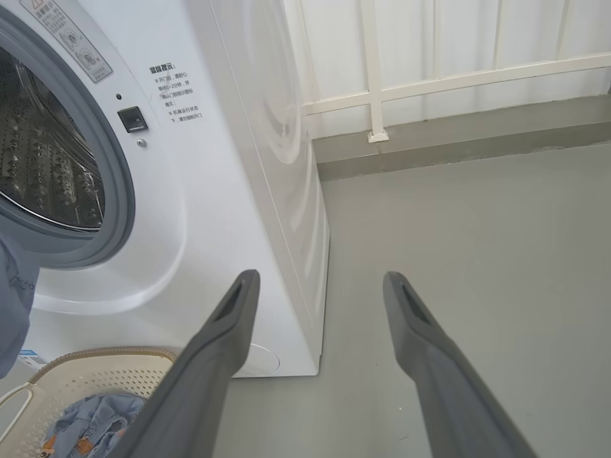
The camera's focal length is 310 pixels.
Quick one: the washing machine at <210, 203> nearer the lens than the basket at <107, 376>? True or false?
True
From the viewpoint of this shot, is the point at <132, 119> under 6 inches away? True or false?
False
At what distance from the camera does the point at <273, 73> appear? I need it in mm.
416
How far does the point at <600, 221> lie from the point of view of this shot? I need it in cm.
64.7
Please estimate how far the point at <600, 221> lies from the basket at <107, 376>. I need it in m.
1.029
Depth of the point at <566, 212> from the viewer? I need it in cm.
69.1
